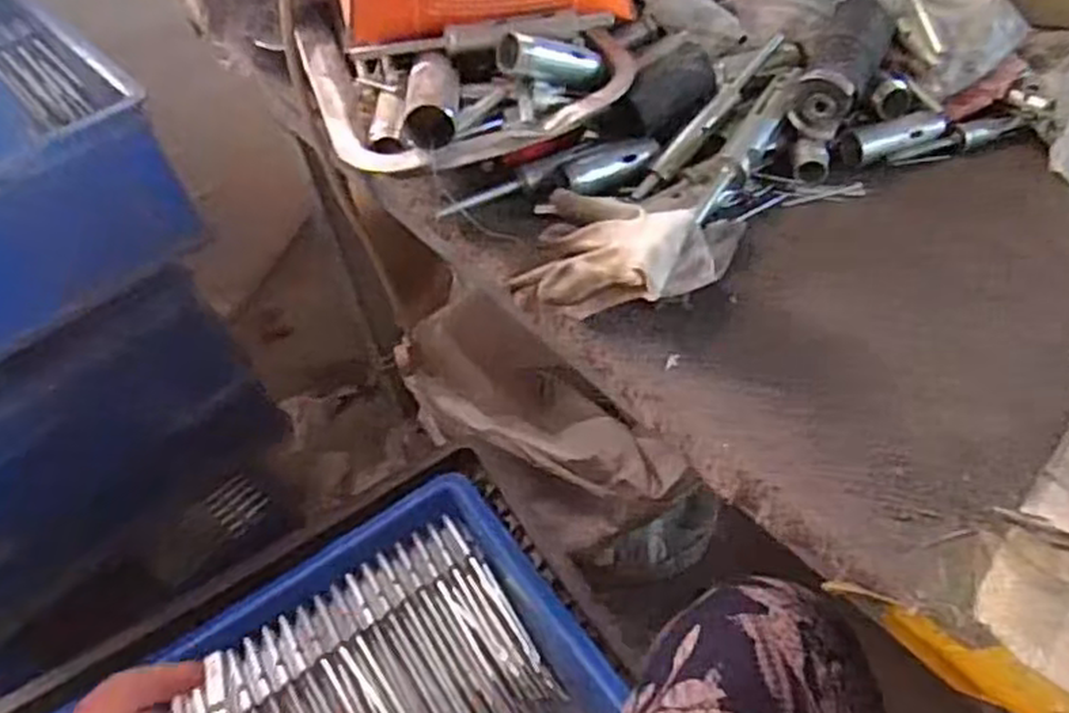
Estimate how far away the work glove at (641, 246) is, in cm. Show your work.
Edge pixels: (508, 287), (745, 225)
Real span ≈ 13.3 cm
Span in pixels = sqrt((745 - 508)^2 + (287 - 225)^2) = 245 px
Focal length ≈ 790 px
Depth = focal length * real span / span in pixels = 790 * 13.3 / 245 = 42.9 cm
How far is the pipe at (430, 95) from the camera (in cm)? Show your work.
Edge pixels: (437, 52), (425, 149)
Real span ≈ 5.7 cm
Span in pixels = sqrt((437 - 425)^2 + (149 - 52)^2) = 98 px
Depth = focal length * real span / span in pixels = 790 * 5.7 / 98 = 45.9 cm
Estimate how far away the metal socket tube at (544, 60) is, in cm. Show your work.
Edge pixels: (495, 51), (606, 72)
Real span ≈ 6.8 cm
Span in pixels = sqrt((606 - 495)^2 + (72 - 51)^2) = 113 px
Depth = focal length * real span / span in pixels = 790 * 6.8 / 113 = 47.5 cm
